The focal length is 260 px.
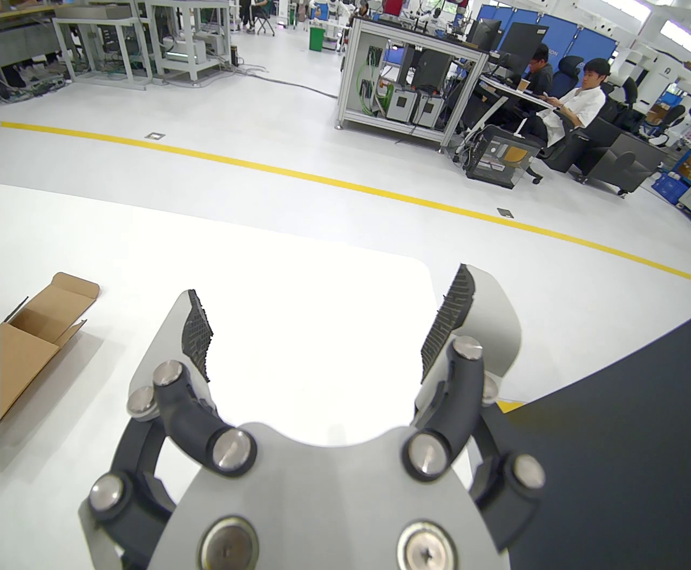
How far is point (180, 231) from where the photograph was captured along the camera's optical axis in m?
0.447

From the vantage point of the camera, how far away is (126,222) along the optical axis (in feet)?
1.453

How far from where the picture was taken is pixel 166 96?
2643 millimetres

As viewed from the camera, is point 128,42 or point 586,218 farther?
point 128,42

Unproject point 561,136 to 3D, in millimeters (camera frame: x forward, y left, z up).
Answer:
(2334, -2213, 1364)

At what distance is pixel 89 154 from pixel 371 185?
6.700 ft

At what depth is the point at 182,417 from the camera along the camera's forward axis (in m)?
0.066

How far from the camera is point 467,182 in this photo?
2324mm

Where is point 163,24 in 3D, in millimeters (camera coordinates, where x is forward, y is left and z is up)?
(2865, 2033, 3041)

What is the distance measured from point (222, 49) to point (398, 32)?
102.51 inches

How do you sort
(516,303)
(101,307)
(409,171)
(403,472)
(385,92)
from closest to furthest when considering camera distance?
1. (403,472)
2. (101,307)
3. (516,303)
4. (409,171)
5. (385,92)

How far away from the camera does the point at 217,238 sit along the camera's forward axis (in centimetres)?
44.7

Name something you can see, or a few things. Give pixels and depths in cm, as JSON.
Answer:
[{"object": "equipment rack", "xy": [404, 82], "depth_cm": 268.3}]

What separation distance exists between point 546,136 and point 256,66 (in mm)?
4016

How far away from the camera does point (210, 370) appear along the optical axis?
30.8 cm

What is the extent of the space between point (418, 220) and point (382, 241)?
0.399 meters

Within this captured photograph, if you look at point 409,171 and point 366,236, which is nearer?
point 366,236

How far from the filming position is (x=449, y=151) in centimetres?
273.2
